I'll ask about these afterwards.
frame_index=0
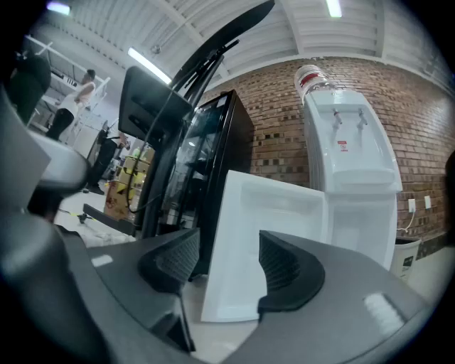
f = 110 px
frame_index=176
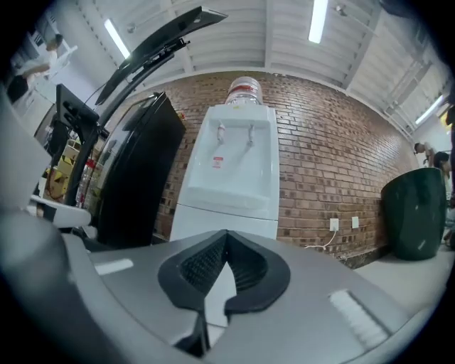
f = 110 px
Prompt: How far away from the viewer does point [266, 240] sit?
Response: 82 mm

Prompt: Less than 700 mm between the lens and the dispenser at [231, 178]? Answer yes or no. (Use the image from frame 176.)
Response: yes

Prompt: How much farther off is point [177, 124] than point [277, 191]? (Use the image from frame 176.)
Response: 472 mm

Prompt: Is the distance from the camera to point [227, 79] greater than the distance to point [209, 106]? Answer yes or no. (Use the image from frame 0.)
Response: yes

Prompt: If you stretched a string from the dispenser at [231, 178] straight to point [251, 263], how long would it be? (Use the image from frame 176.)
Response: 279 mm

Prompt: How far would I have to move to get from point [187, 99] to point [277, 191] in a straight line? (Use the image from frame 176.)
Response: 1449 mm

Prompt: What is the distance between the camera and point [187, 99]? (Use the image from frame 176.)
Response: 1096 mm

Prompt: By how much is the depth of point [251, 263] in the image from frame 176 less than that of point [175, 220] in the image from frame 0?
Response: 404 mm

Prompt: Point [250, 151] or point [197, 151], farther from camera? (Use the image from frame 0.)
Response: point [250, 151]

